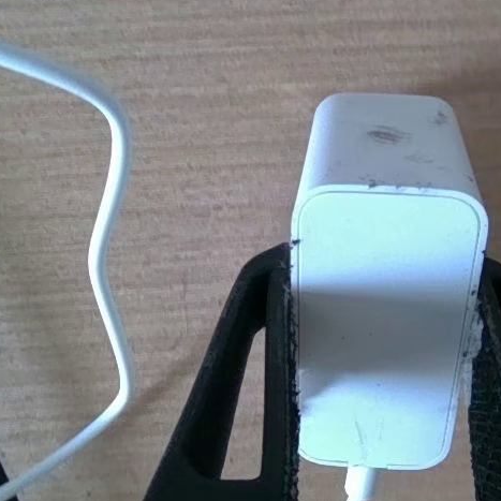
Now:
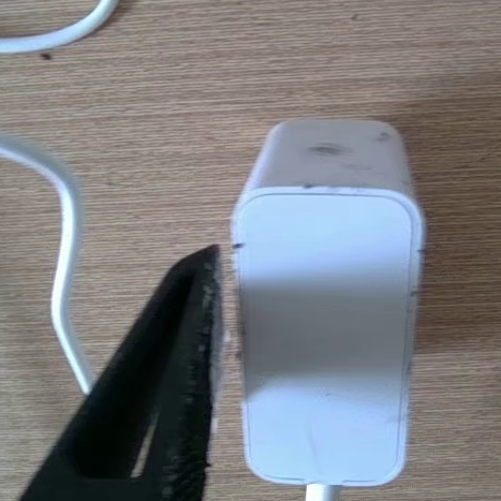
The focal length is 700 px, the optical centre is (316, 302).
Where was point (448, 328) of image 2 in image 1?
hidden
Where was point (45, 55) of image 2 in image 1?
out of view
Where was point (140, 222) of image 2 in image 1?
[150, 167]
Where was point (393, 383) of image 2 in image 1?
moved
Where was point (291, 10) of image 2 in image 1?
out of view
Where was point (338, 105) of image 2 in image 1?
[351, 48]
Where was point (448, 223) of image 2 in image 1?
hidden
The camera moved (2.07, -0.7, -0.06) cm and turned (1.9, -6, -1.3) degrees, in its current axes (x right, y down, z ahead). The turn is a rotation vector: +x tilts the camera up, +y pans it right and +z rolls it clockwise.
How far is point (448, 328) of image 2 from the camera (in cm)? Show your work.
Same point in image 1: hidden, so can't triangulate
Depth by eye ~ 16.3 cm
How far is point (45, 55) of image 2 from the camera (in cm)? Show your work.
Same point in image 1: out of view, so can't triangulate
Depth by eye ~ 15.7 cm
